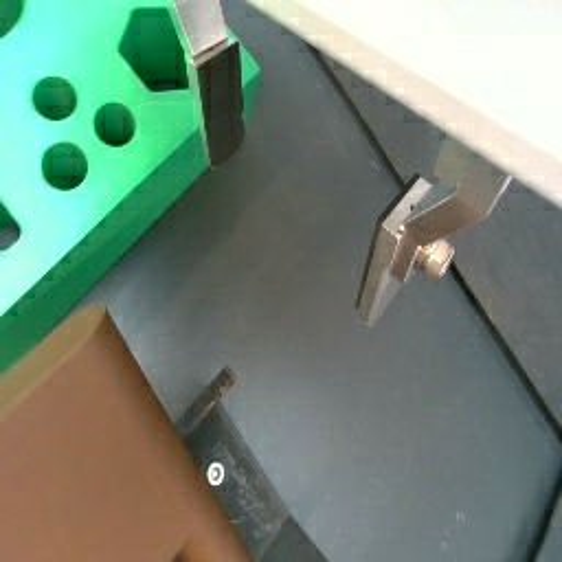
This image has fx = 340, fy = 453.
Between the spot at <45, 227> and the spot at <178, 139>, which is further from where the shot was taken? The spot at <178, 139> is further away.
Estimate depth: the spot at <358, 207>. 28.6 cm.
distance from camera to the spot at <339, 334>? About 25.3 cm from the camera.
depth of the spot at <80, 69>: About 19.0 cm.
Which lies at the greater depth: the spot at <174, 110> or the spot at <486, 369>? The spot at <486, 369> is further away.
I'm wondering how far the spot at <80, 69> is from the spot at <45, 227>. Best guess: 7.4 cm.
